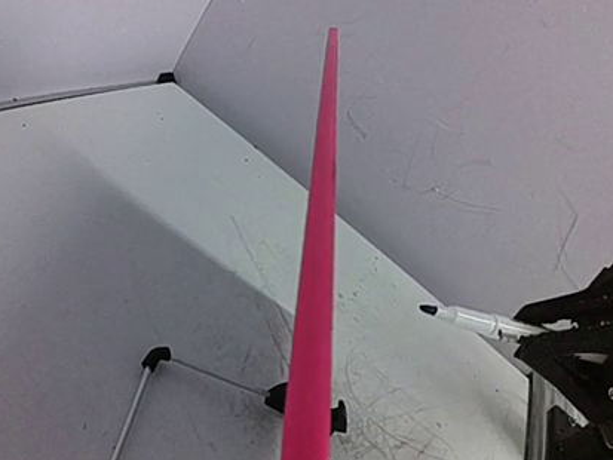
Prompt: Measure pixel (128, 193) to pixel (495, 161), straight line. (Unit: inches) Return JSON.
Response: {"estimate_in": 18.2}

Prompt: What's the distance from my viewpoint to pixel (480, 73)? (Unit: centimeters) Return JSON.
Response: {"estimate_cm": 61.5}

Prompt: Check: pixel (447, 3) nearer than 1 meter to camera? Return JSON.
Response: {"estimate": true}

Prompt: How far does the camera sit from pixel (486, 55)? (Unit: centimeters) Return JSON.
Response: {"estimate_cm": 60.5}

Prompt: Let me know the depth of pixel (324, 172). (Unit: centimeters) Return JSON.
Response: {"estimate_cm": 14.1}

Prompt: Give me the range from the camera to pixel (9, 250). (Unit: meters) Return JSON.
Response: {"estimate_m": 0.363}

